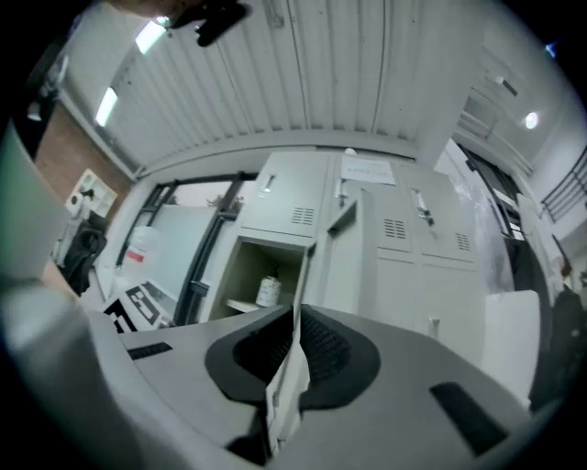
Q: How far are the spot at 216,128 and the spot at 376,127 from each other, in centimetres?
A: 204.1
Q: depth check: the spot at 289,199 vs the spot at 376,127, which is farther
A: spot at 376,127
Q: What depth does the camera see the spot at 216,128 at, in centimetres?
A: 150.0
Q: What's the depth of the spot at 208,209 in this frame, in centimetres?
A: 168.7
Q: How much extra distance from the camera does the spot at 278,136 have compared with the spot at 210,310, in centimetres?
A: 112.8
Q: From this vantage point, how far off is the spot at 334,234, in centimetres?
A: 25.9
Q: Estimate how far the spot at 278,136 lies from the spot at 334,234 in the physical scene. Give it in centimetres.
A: 174.5
